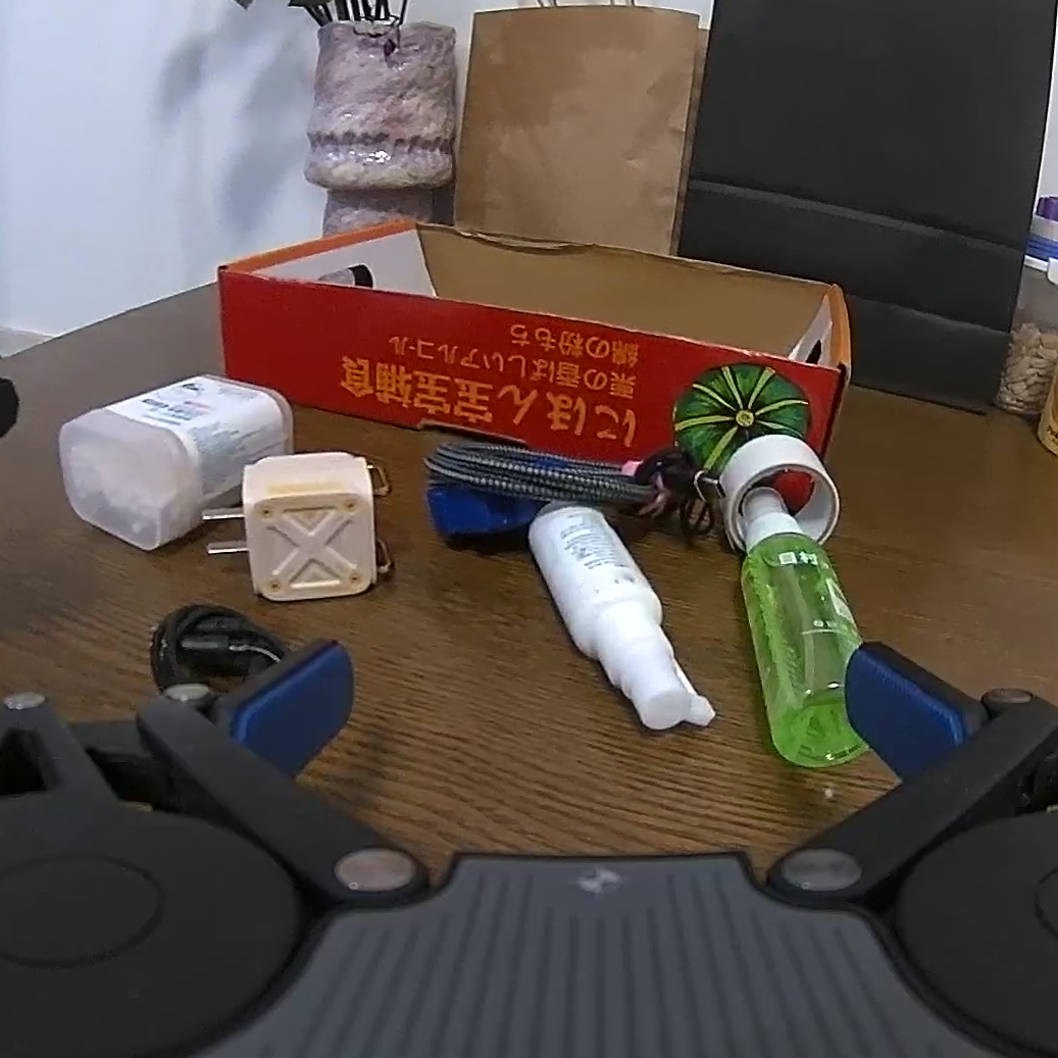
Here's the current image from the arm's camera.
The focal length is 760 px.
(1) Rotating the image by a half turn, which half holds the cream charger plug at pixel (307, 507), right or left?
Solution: right
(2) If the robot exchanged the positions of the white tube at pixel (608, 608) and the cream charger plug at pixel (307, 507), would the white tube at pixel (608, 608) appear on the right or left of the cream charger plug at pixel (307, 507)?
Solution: left
